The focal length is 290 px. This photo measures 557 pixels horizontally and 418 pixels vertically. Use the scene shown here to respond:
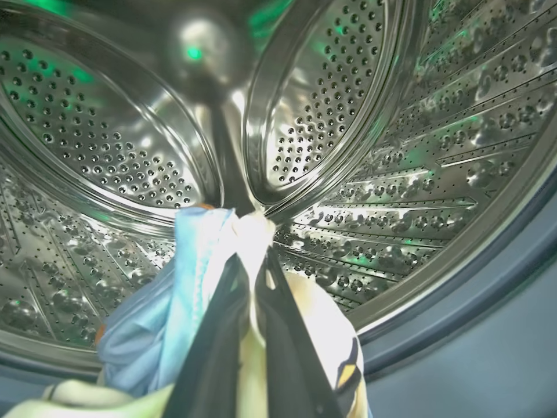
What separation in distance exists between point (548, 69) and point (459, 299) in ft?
0.648

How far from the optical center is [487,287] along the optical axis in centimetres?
16.9

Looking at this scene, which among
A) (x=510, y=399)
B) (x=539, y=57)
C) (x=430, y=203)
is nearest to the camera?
(x=510, y=399)

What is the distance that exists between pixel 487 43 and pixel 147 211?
43.8 cm

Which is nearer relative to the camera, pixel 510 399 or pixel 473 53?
pixel 510 399

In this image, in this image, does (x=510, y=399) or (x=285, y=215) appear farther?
(x=285, y=215)

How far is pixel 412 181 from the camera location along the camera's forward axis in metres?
0.343

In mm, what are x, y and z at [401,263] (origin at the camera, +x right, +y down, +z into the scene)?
(130, 59, 316)

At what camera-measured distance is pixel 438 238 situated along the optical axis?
0.293 meters

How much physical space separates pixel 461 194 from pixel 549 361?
0.629 feet

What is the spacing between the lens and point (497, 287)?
165mm

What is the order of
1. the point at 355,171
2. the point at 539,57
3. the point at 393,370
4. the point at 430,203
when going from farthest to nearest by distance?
the point at 355,171 > the point at 430,203 > the point at 539,57 > the point at 393,370

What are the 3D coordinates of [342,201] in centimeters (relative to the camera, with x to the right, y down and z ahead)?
(8.9, -1.1, 41.0)

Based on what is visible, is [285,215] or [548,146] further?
[285,215]

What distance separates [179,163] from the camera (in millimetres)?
386

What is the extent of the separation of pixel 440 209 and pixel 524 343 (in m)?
0.184

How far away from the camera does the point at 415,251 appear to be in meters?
0.311

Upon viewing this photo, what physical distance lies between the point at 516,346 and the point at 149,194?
0.403m

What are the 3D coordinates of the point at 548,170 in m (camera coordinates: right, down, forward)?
(0.136, -0.020, 0.148)

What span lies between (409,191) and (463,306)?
0.191m

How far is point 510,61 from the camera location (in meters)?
0.249

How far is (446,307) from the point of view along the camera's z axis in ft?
0.594

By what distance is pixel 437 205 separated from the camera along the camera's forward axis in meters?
0.311
